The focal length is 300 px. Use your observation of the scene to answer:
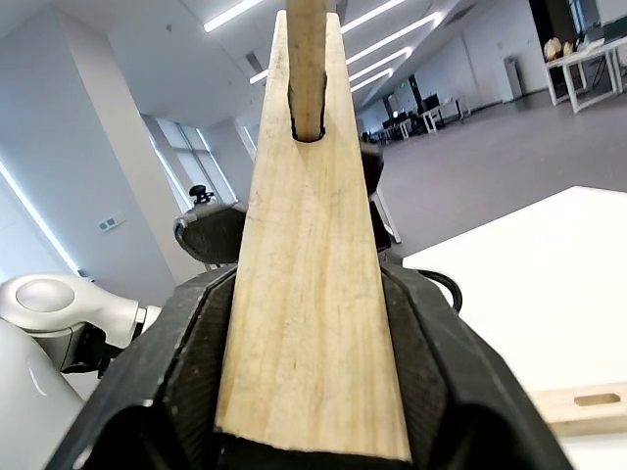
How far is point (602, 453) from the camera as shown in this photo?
0.23 meters

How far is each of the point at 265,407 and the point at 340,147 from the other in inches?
3.26

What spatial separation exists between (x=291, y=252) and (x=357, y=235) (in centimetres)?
2.0

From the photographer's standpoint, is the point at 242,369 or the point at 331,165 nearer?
the point at 242,369

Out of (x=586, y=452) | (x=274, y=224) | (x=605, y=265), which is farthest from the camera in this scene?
(x=605, y=265)

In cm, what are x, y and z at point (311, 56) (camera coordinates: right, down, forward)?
(0.0, -5.6, 8.5)

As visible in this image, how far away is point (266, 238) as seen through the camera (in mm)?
87

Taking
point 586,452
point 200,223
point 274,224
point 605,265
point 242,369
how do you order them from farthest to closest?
point 605,265, point 586,452, point 200,223, point 274,224, point 242,369

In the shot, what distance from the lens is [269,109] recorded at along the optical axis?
11.5 centimetres

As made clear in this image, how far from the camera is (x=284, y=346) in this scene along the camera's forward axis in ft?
0.23

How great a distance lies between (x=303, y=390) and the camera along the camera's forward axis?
6.6 centimetres

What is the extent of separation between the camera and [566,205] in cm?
60.0

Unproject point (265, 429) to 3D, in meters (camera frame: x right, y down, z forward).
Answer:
(-0.010, 0.037, 0.062)

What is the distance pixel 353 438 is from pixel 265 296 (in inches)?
1.49

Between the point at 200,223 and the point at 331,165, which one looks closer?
the point at 331,165

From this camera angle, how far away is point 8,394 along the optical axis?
206 millimetres

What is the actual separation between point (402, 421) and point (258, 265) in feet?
0.17

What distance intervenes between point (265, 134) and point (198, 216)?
0.196 ft

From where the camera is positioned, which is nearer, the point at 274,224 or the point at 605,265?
the point at 274,224

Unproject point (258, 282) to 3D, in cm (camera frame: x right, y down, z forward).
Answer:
(-1.4, 0.8, 8.0)

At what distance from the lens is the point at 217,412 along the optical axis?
65 millimetres

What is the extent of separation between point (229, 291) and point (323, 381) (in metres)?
0.03

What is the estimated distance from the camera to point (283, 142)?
10.5 centimetres
